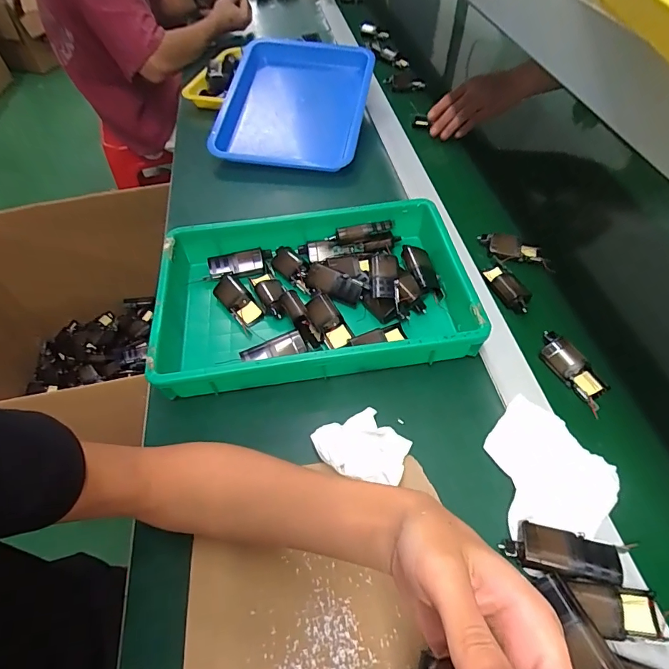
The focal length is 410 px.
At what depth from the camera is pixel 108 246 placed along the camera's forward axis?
963 mm

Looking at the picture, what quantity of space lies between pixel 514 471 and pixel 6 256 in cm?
110.5

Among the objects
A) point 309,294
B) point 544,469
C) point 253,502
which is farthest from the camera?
point 309,294

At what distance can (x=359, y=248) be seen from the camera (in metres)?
0.58

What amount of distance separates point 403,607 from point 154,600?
0.22 meters

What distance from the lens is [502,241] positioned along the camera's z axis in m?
0.61

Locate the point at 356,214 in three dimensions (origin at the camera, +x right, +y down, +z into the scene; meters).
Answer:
(0.030, -0.168, 0.580)

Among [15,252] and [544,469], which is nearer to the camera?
[544,469]

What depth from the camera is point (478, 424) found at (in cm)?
44.4

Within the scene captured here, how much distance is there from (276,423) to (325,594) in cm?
18.8

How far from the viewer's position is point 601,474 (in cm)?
40.9

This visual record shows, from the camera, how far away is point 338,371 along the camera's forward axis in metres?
0.48

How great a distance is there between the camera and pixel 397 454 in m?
0.42

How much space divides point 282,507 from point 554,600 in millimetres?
230

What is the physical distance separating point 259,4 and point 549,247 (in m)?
1.24

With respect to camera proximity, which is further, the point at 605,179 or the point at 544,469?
the point at 605,179

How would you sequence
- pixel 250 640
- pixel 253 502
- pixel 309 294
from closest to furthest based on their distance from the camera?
pixel 253 502 < pixel 250 640 < pixel 309 294

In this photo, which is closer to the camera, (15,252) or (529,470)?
(529,470)

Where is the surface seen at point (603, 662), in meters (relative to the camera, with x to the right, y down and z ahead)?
(0.188, 0.229, 0.290)

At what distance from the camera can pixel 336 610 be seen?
0.35 m

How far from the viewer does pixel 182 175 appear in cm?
81.2

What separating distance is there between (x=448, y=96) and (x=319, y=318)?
1.796ft

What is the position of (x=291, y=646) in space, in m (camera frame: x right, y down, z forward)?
(-0.035, 0.254, 0.337)
